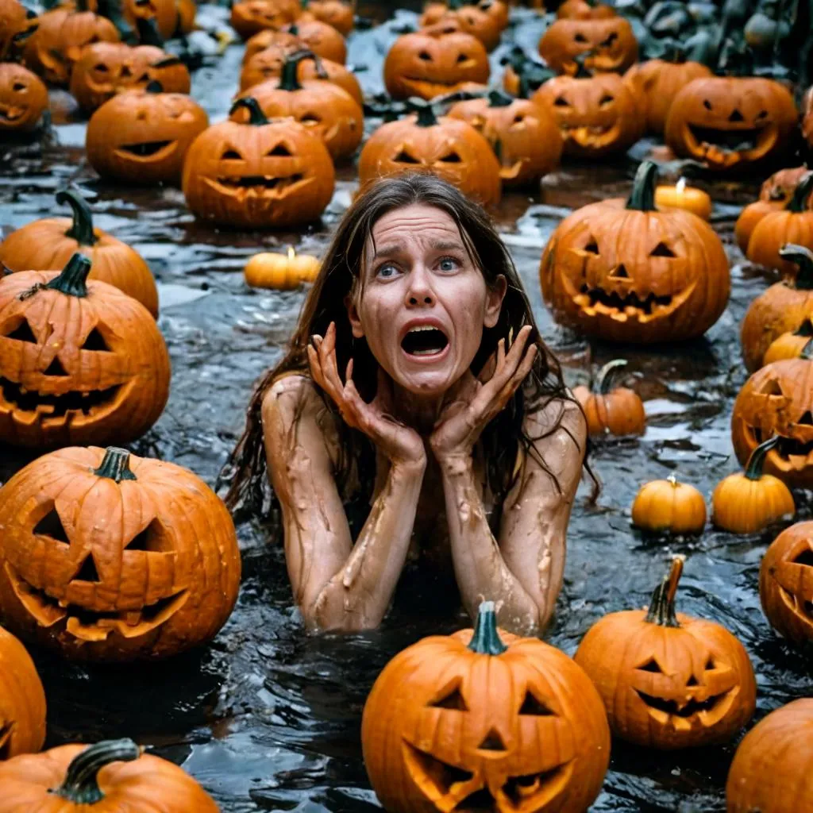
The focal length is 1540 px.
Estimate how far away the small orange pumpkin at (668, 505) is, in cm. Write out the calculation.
Endpoints: (631, 506), (706, 506)
Physical size ≈ 28.8 cm
Size in the image = 706 − 631 = 75 px
Depth = focal length × physical size / size in the image = 1540 × 28.8 / 75 = 591.4 cm
